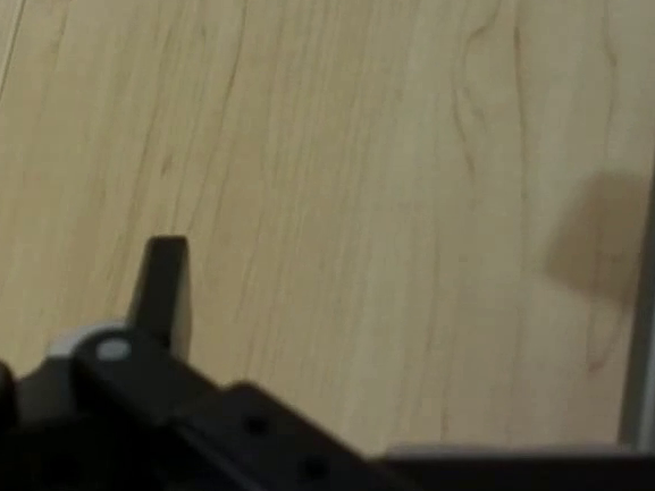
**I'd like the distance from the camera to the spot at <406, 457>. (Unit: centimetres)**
10 cm

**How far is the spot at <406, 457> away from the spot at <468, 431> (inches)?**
5 in

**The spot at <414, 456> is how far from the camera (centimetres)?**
10 cm

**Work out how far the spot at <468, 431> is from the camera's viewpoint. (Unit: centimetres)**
22 cm

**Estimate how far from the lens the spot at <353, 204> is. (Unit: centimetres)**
26 cm

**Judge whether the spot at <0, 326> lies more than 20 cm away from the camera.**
yes

